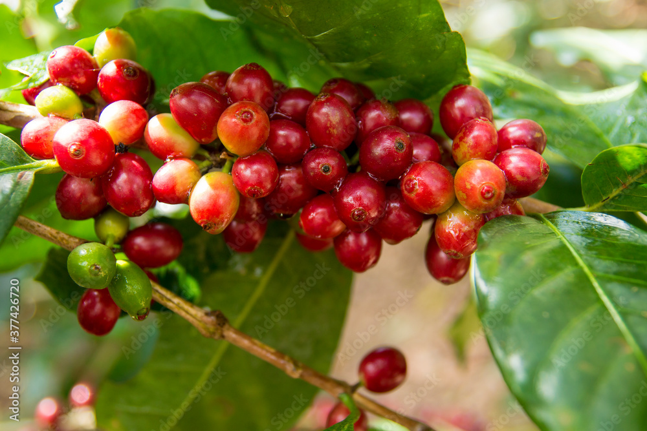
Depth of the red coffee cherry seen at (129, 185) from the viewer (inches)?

5.4 inches

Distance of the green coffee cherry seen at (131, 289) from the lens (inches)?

5.3 inches

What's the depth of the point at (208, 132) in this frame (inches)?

5.5 inches

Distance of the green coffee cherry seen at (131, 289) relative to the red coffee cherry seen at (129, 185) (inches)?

0.9 inches

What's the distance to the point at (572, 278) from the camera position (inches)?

4.8 inches

